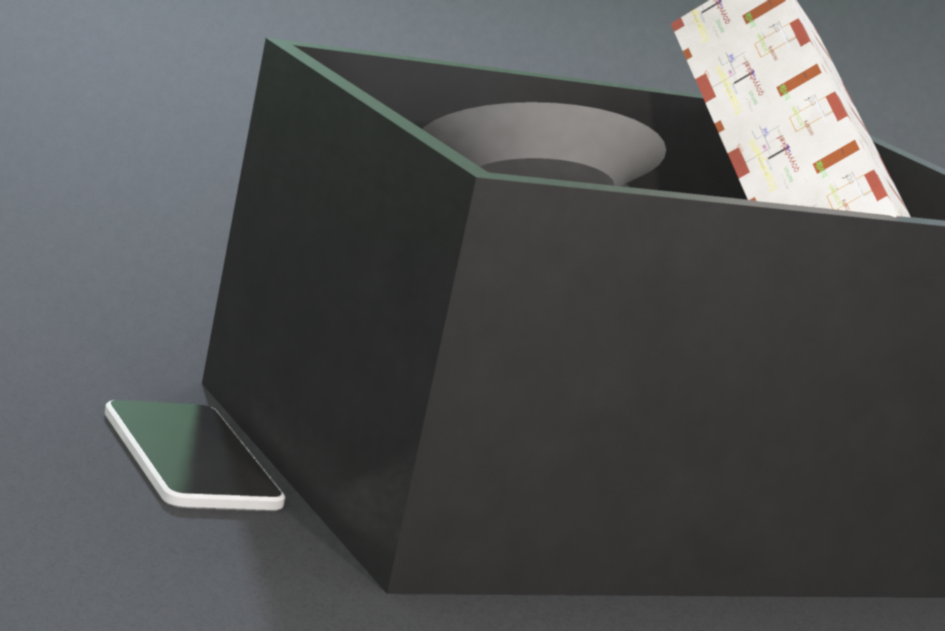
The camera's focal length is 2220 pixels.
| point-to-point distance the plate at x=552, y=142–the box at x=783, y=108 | 13 centimeters |
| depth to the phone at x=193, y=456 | 123 centimeters |
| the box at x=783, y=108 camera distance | 127 centimeters |
